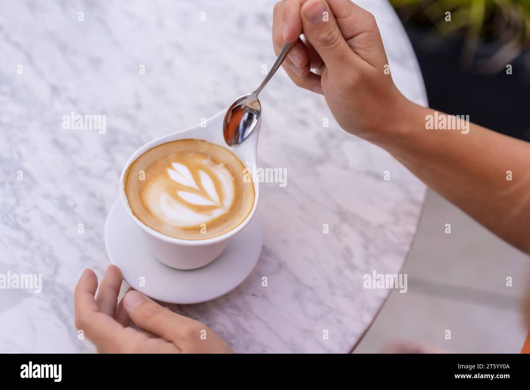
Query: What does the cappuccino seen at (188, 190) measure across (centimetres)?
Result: Roughly 9.9 cm.
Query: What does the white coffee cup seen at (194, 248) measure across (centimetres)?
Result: Roughly 10.0 cm.
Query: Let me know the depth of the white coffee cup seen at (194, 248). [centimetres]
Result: The white coffee cup seen at (194, 248) sits about 50.3 cm away.
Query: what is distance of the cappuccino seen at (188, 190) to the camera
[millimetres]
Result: Roughly 540 mm.
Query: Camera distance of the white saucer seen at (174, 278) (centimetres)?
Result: It's about 53.4 cm away.
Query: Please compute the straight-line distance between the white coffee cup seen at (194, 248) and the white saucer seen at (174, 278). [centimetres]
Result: About 4.4 cm.
